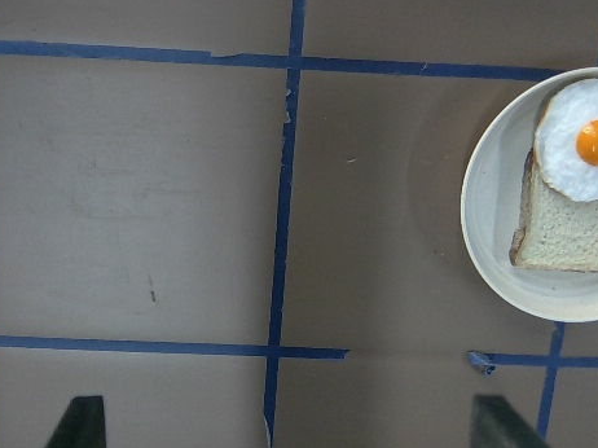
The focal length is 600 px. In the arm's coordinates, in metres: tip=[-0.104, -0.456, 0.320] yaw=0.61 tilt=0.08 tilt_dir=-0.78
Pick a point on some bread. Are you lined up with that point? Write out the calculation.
Bread: at (562, 235)
Where the gripper would land: (245, 190)
Gap right in the picture ≈ 0.250 m
Gap up in the picture ≈ -0.037 m
Picture right, in the arm's axes = (cos(yaw), sin(yaw)) = (cos(0.61), sin(0.61)) = (0.820, 0.573)
Picture up, in the arm's axes = (-sin(yaw), cos(yaw)) = (-0.573, 0.820)
Move = gap right × picture right + gap up × picture up = 0.250 × (0.820, 0.573) + (-0.037) × (-0.573, 0.820) = (0.226, 0.113) m
Goal = tip + move = (-0.104, -0.456) + (0.226, 0.113) = (0.122, -0.343) m
Distance to move = √(0.226² + 0.113²) = 0.253 m
Lined up (within 0.02 m)? 0.253 ≥ 0.02, so no
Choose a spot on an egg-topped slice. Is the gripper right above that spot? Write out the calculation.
Egg-topped slice: at (590, 134)
Where the gripper would land: (245, 190)
Gap right in the picture ≈ 0.257 m
Gap up in the picture ≈ 0.045 m
Picture right, in the arm's axes = (cos(yaw), sin(yaw)) = (cos(0.61), sin(0.61)) = (0.820, 0.573)
Picture up, in the arm's axes = (-sin(yaw), cos(yaw)) = (-0.573, 0.820)
Move = gap right × picture right + gap up × picture up = 0.257 × (0.820, 0.573) + 0.045 × (-0.573, 0.820) = (0.185, 0.184) m
Goal = tip + move = (-0.104, -0.456) + (0.185, 0.184) = (0.081, -0.272) m
Distance to move = √(0.185² + 0.184²) = 0.261 m
Lined up (within 0.02 m)? 0.261 ≥ 0.02, so no
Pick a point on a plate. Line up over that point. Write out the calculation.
Plate: at (557, 295)
Where the gripper would land: (245, 190)
Gap right in the picture ≈ 0.258 m
Gap up in the picture ≈ -0.092 m
Picture right, in the arm's axes = (cos(yaw), sin(yaw)) = (cos(0.61), sin(0.61)) = (0.820, 0.573)
Picture up, in the arm's axes = (-sin(yaw), cos(yaw)) = (-0.573, 0.820)
Move = gap right × picture right + gap up × picture up = 0.258 × (0.820, 0.573) + (-0.092) × (-0.573, 0.820) = (0.264, 0.072) m
Goal = tip + move = (-0.104, -0.456) + (0.264, 0.072) = (0.160, -0.384) m
Distance to move = √(0.264² + 0.072²) = 0.274 m
Already lined up (within 0.02 m)? 0.274 ≥ 0.02, so no
